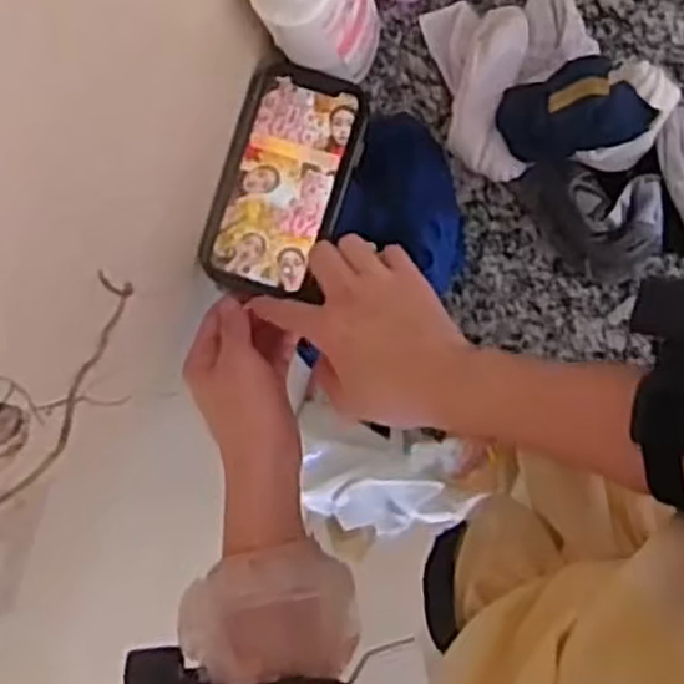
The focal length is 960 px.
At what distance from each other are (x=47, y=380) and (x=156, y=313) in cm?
12.9

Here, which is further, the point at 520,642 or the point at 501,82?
the point at 501,82

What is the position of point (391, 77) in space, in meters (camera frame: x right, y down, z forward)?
(0.037, -0.198, 0.708)

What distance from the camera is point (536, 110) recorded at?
24.07 inches

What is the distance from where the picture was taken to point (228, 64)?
0.606m

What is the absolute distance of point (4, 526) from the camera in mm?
522

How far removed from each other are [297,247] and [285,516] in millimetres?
177

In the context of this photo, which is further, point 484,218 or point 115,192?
point 484,218

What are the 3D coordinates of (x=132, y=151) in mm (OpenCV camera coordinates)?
(-112, -104, 528)

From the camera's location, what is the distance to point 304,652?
21.44 inches

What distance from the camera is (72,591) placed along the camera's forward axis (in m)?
0.649

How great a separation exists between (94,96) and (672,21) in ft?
1.410

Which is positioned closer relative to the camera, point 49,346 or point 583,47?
point 49,346

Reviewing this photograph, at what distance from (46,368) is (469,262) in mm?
314

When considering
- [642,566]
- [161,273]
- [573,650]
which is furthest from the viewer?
[161,273]

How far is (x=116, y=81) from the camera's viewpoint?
0.485m

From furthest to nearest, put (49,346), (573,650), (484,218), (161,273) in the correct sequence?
(484,218) > (161,273) > (49,346) > (573,650)

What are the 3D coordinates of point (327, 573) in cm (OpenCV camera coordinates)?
(-0.7, 13.4, 58.3)

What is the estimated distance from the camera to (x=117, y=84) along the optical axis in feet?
1.606

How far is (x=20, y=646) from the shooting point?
1.947 ft

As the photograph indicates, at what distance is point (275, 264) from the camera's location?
0.652 m

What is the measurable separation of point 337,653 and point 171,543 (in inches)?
10.42

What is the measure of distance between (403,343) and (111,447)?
0.201 meters
